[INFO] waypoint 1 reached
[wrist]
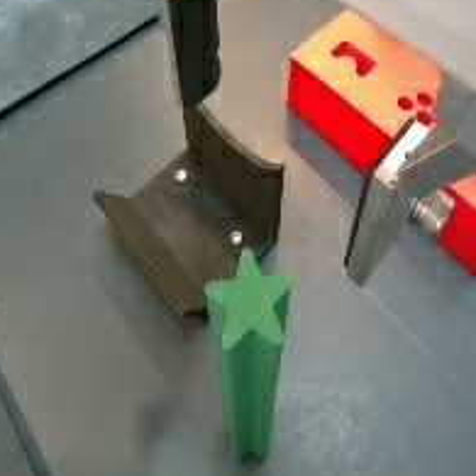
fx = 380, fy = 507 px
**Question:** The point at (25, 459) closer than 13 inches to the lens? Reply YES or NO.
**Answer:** YES

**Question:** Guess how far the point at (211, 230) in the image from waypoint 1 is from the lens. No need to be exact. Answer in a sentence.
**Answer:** I'd estimate 13 inches.

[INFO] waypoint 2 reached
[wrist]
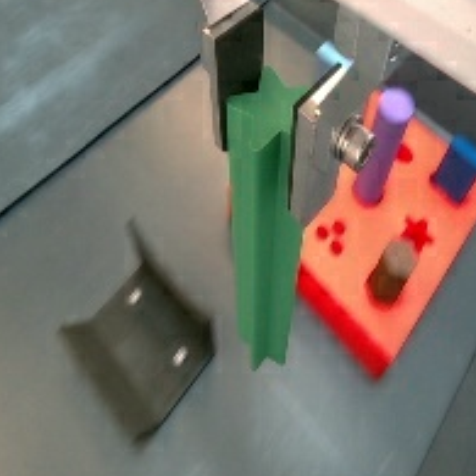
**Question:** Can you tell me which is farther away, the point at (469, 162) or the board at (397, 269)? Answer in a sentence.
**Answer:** I'd go with the point at (469, 162).

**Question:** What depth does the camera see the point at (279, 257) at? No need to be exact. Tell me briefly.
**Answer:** Depth: 7 inches.

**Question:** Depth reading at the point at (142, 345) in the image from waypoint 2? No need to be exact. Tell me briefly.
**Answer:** Looks like 16 inches.

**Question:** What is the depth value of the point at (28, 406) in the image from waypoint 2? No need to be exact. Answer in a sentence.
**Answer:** It's 16 inches away.

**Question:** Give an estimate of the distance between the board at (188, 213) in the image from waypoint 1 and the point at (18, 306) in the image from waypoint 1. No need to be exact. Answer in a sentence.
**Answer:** It's about 6 inches.

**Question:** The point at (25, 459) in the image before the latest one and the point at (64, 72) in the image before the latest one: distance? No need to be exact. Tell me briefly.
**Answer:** Around 13 inches.

